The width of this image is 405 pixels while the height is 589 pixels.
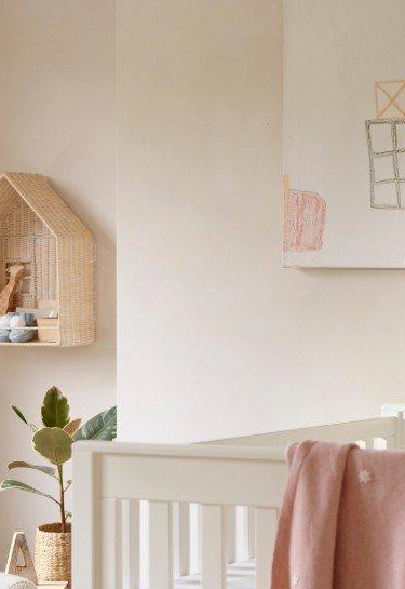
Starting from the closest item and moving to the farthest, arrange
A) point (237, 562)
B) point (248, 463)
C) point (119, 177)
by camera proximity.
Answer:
point (248, 463), point (237, 562), point (119, 177)

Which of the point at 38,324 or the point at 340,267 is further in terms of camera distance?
the point at 38,324

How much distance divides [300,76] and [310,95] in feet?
0.16

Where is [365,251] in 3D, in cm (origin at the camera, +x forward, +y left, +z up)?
(348, -34, 9)

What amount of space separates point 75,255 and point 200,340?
0.79 m

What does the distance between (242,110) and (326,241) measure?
1.18 ft

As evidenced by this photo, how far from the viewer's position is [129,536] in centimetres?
301

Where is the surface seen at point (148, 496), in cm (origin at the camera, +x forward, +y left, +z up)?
(248, 8, -30)

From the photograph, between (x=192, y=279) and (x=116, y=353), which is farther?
(x=116, y=353)

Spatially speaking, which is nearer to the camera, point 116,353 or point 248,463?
point 248,463

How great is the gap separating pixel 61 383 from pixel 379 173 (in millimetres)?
1381

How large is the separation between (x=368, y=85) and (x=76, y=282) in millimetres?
1177

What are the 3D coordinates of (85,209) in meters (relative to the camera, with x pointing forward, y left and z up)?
(4.47, 0.31, 0.23)

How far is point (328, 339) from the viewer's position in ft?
11.6

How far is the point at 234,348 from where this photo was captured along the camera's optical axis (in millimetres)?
3646

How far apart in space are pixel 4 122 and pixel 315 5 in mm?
1340

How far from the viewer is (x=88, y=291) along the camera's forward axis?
4.41 metres

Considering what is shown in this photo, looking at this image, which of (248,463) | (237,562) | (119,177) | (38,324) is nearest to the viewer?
(248,463)

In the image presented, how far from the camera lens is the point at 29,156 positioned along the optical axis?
457cm

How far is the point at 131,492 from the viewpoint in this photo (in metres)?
2.49

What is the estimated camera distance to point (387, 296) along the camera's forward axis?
137 inches

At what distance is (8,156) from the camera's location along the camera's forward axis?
4608 millimetres

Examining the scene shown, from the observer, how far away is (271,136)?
361 cm
